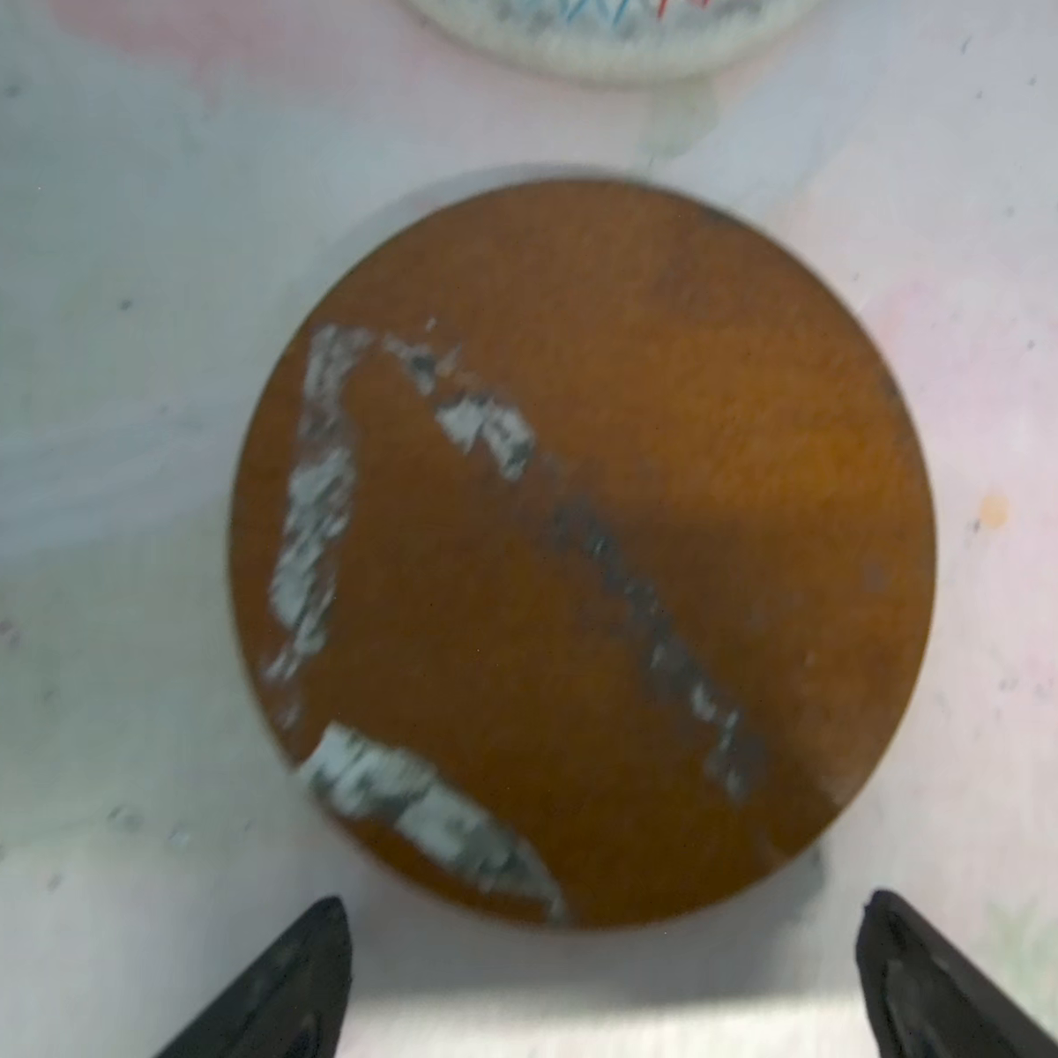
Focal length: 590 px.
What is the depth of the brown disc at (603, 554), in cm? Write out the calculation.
Actual span ≈ 11.1 cm
Endpoints: (233, 512), (932, 593)
Apparent span = √((932 - 233)² + (593 - 512)²) = 704 px
Depth = focal length × actual span / apparent span = 590 × 11.1 / 704 = 9.3 cm
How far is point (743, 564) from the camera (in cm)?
9.7
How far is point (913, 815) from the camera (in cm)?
10.5
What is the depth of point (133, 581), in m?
0.095
